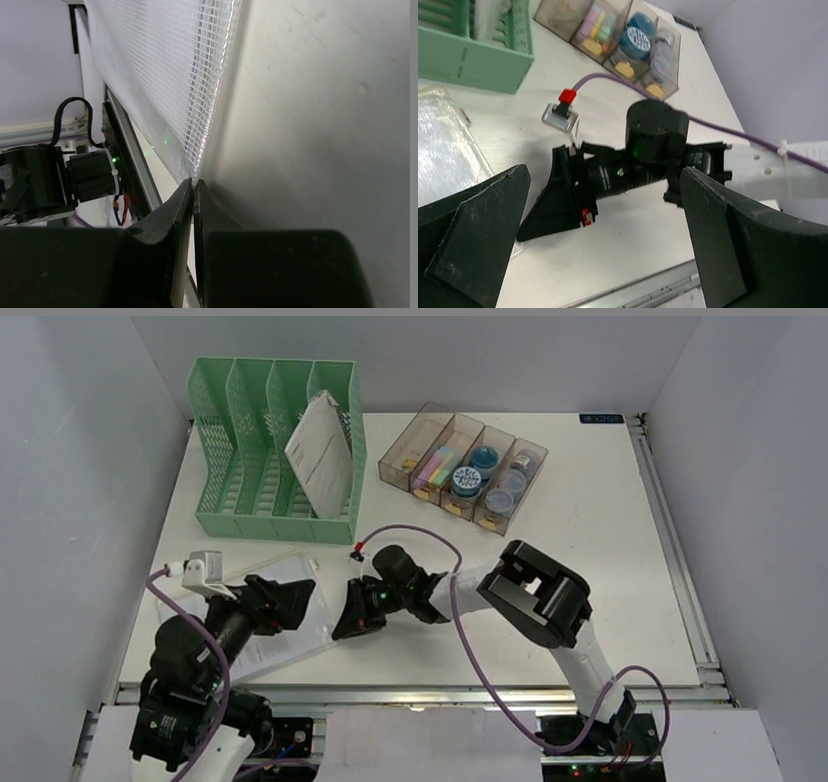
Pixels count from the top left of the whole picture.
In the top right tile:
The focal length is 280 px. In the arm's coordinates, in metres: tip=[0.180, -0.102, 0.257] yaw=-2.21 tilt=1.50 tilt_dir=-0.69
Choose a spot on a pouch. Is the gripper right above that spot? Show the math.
Pouch: at (427, 138)
Going straight down, the gripper lands at: (486, 253)
Gap right in the picture ≈ -0.101 m
Gap up in the picture ≈ 0.117 m
Picture right, in the arm's axes = (cos(yaw), sin(yaw)) = (cos(-2.21), sin(-2.21)) = (-0.597, -0.803)
Picture up, in the arm's axes = (-sin(yaw), cos(yaw)) = (0.803, -0.597)
Move = gap right × picture right + gap up × picture up = -0.101 × (-0.597, -0.803) + 0.117 × (0.803, -0.597) = (0.154, 0.011) m
New position = tip + move = (0.180, -0.102) + (0.154, 0.011) = (0.334, -0.091) m
Length of the move = √(0.154² + 0.011²) = 0.154 m
Lined up (within 0.02 m)? 0.154 ≥ 0.02, so no
